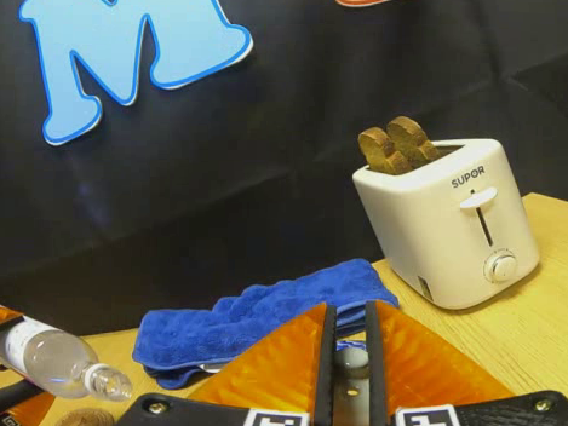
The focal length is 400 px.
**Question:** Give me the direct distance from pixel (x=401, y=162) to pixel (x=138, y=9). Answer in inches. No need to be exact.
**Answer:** about 17 inches

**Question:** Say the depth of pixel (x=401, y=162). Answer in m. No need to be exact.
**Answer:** about 0.37 meters

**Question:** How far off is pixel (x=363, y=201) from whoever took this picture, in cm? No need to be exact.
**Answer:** about 47 centimeters

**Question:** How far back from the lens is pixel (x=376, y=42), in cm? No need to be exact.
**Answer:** about 48 centimeters

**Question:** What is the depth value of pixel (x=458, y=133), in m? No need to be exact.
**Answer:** about 0.51 meters

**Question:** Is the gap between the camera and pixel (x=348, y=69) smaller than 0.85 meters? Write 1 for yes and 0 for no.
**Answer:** 1

